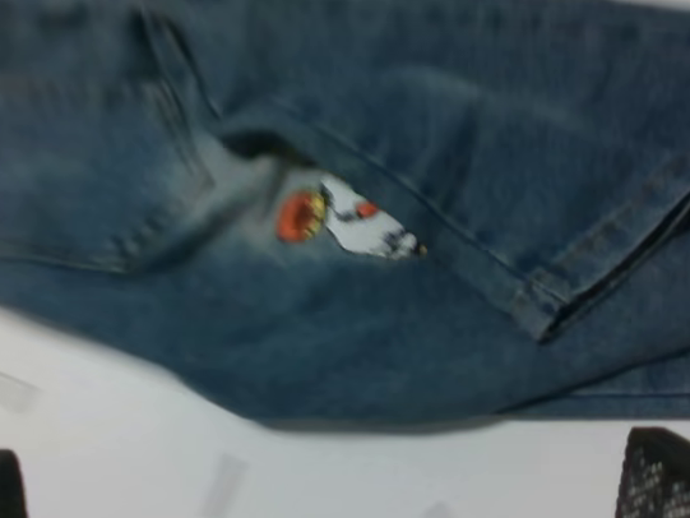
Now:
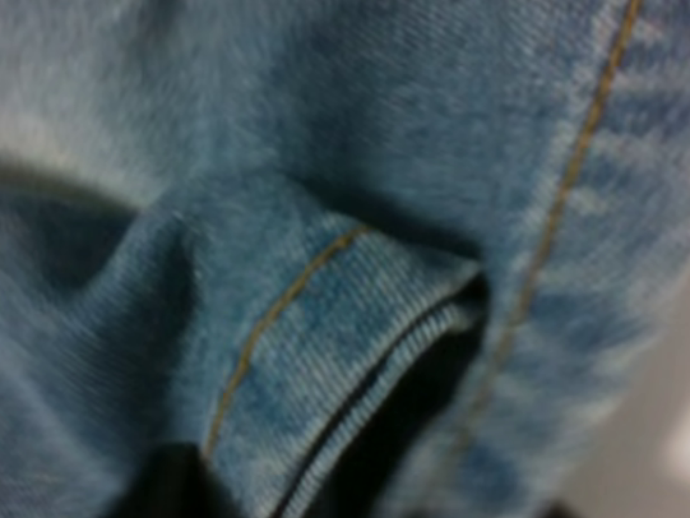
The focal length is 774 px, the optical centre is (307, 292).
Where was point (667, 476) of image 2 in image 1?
out of view
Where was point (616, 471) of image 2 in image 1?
out of view
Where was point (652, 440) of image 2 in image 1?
out of view
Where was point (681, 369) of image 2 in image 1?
out of view
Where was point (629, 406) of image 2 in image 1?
out of view
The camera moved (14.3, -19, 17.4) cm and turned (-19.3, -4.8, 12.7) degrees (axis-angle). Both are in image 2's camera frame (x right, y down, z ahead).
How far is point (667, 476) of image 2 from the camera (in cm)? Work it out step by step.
Same point in image 1: out of view, so can't triangulate
Depth ≈ 11.9 cm
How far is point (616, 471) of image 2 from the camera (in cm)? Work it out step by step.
Same point in image 1: out of view, so can't triangulate
Depth ≈ 12.1 cm
